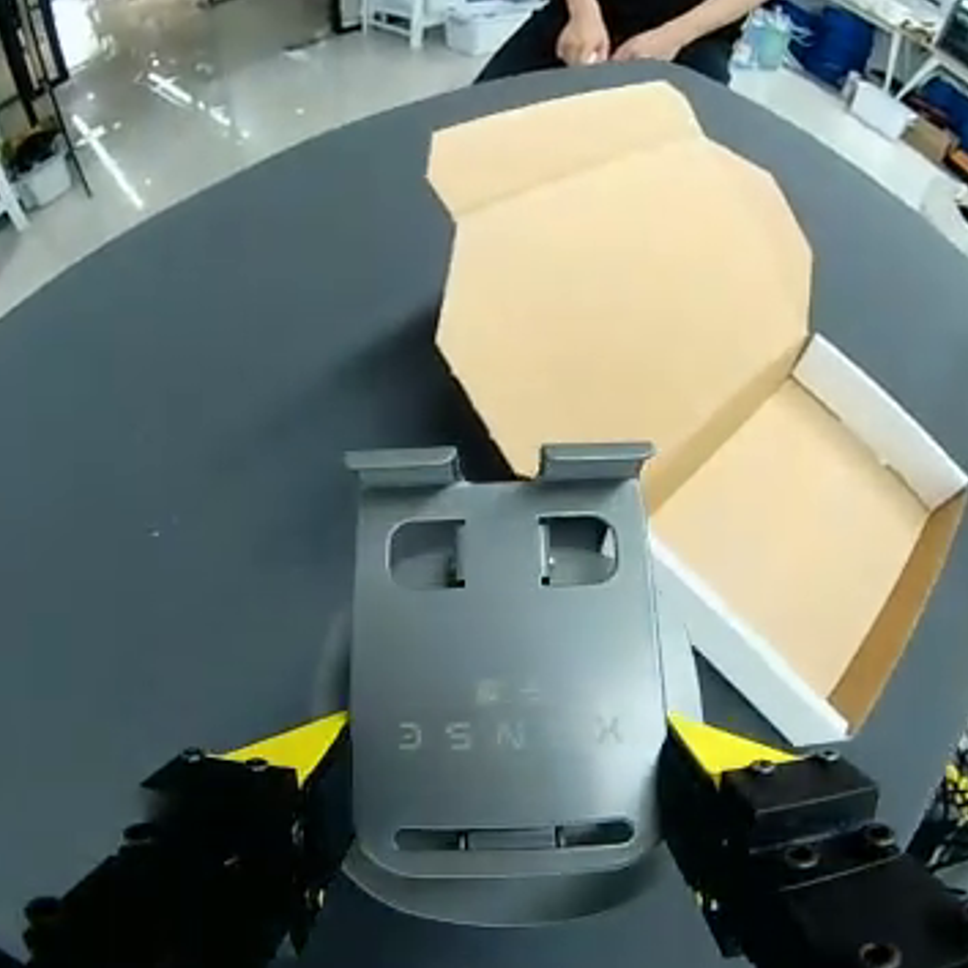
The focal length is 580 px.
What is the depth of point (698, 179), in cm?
26.7
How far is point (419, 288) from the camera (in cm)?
34.2
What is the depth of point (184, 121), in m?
1.788
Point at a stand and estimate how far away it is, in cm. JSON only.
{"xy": [504, 674], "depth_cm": 9.4}
